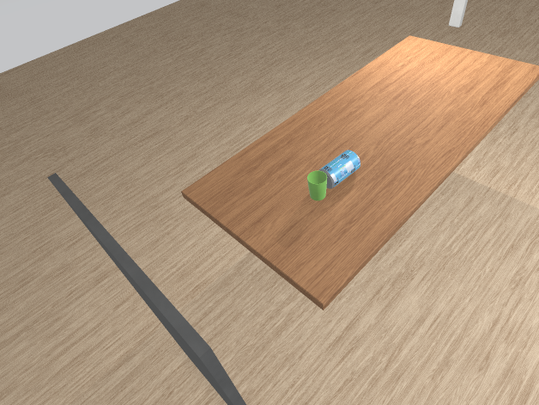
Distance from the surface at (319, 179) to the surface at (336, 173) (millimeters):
49 mm
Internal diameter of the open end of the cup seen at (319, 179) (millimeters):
53 mm
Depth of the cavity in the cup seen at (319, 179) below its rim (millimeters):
66 mm
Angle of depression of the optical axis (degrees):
46°
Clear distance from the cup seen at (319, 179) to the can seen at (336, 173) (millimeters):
8 mm
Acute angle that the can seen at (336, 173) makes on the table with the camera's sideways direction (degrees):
40°
